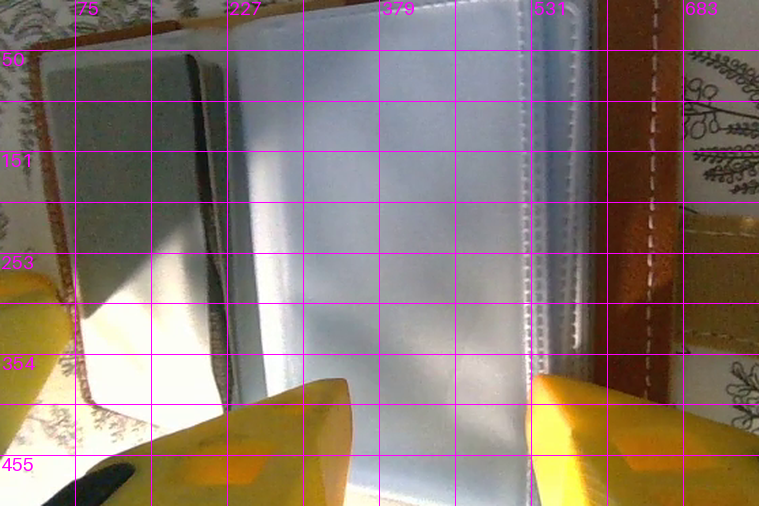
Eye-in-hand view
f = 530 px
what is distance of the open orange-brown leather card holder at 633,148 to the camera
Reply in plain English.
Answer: Somewhere near 8.5 centimeters.
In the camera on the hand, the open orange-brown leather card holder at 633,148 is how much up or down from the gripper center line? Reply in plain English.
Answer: Go 4.4 centimeters up.
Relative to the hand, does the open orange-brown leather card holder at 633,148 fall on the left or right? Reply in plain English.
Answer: I'm going with right.
